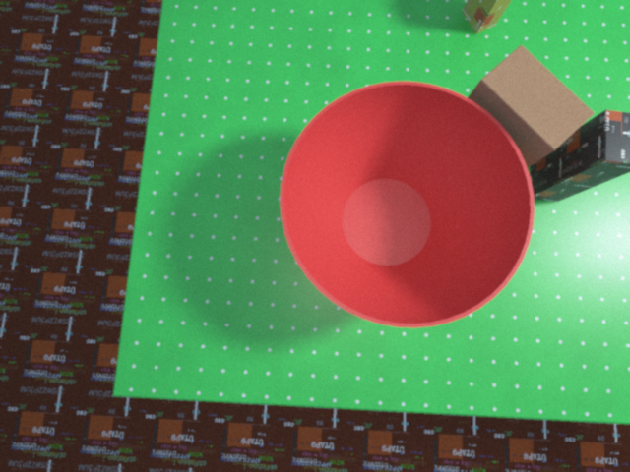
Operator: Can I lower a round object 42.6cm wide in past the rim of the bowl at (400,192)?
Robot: no
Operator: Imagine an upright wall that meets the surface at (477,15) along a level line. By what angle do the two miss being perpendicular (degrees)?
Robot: 90 deg
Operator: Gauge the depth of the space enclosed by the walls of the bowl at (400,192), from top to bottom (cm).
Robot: 10.8cm
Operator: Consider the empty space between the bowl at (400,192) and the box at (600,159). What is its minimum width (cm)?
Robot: 5.8cm
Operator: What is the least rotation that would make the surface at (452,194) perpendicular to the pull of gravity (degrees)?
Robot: 52 deg
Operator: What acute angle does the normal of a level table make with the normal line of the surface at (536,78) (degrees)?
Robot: 0 deg
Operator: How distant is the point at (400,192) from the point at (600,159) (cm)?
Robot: 19.8cm
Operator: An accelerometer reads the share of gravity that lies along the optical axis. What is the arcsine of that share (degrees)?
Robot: 81 deg
